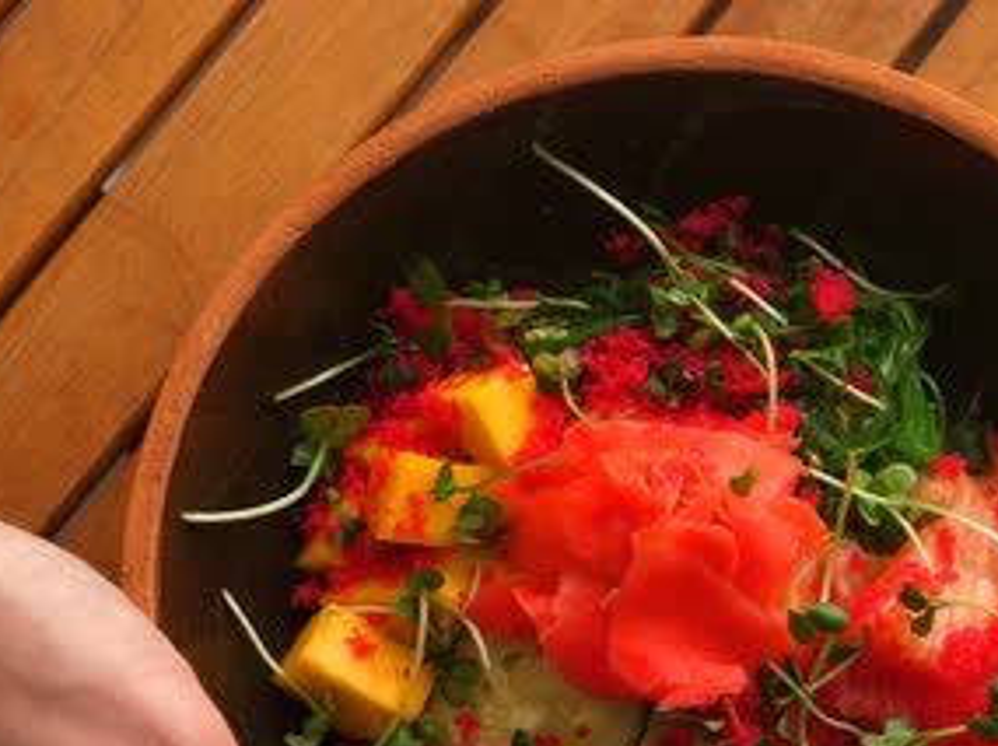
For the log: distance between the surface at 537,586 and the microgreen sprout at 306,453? 5.7 cm or so.
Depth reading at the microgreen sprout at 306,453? The microgreen sprout at 306,453 sits about 49.0 cm away.
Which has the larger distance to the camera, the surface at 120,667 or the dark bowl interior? That would be the dark bowl interior.
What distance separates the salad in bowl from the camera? The salad in bowl sits about 45.1 cm away.
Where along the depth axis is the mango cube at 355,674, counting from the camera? Depth: 47.0 cm.
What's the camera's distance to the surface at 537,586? Depth: 46.1 cm.
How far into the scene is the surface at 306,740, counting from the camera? Somewhere near 48.0 cm.
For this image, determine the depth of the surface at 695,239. Depth: 50.4 cm.
